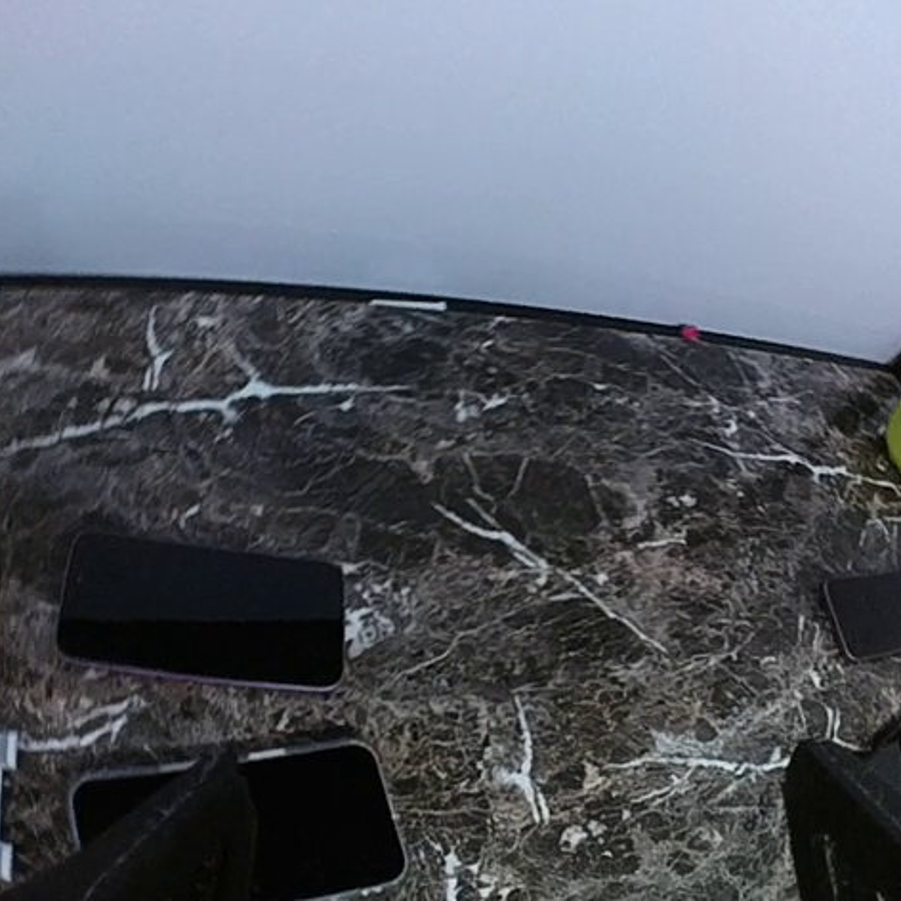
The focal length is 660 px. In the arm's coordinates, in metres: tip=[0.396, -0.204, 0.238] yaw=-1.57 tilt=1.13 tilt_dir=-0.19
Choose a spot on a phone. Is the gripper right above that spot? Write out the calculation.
Phone: at (147, 606)
Spot straight below the gripper: (335, 847)
Gap right in the picture ≈ -0.106 m
Gap up in the picture ≈ 0.100 m
Picture right, in the arm's axes = (cos(yaw), sin(yaw)) = (cos(-1.57), sin(-1.57)) = (0.001, -1.000)
Picture up, in the arm's axes = (-sin(yaw), cos(yaw)) = (1.000, 0.001)
Move = gap right · picture right + gap up · picture up = -0.106 · (0.001, -1.000) + 0.100 · (1.000, 0.001) = (0.100, 0.106) m
Goal = tip + move = (0.396, -0.204) + (0.100, 0.106) = (0.496, -0.098) m
Length of the move = √(0.100² + 0.106²) = 0.146 m
Lined up (within 0.02 m)? 0.146 ≥ 0.02, so no
